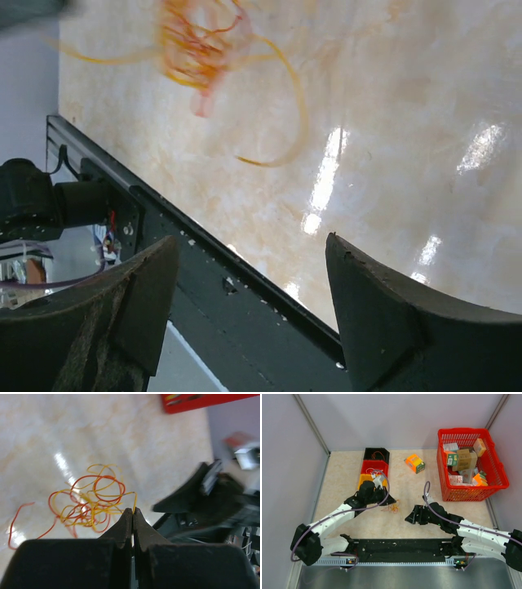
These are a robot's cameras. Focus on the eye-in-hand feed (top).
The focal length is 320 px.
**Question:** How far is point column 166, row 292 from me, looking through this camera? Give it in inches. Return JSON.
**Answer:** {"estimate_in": 5.0}

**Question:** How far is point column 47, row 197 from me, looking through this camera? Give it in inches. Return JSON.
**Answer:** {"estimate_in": 14.8}

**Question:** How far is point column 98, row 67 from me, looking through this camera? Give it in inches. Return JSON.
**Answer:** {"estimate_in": 17.9}

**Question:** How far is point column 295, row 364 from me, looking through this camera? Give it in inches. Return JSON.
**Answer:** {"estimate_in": 10.0}

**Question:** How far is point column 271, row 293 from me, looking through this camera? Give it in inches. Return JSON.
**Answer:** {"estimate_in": 10.6}

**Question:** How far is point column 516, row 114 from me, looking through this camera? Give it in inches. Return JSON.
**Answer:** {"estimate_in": 5.8}

